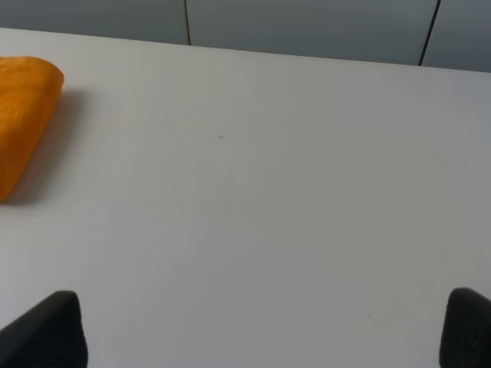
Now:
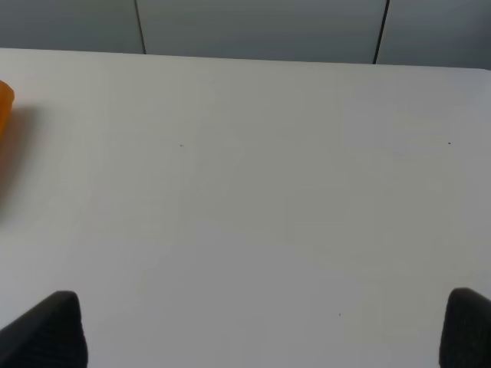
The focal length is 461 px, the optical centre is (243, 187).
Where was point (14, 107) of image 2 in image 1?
[64, 91]
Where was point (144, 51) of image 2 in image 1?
[189, 43]
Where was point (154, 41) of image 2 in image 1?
[200, 34]
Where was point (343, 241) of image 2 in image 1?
[376, 241]
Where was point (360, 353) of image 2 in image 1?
[385, 353]
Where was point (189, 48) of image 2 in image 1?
[233, 42]
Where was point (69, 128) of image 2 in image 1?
[114, 114]
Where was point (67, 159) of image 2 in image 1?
[111, 143]
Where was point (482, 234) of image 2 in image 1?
out of view
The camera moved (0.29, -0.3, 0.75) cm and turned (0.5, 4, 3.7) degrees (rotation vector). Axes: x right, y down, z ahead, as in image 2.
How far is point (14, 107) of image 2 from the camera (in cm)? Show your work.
Match in image 1: (64, 91)
Lens distortion: small
Without the rotation = (64, 91) rotated by (-0.5, -4, -3.7) degrees = (20, 105)
Parallax in x = 20 - 14 = 6 px, too small to triangulate
Depth ≈ 58.8 cm
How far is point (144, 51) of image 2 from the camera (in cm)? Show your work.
Match in image 1: (189, 43)
Lens distortion: small
Without the rotation = (189, 43) rotated by (-0.5, -4, -3.7) degrees = (147, 51)
Parallax in x = 147 - 144 = 3 px, too small to triangulate
Depth ≈ 83.5 cm
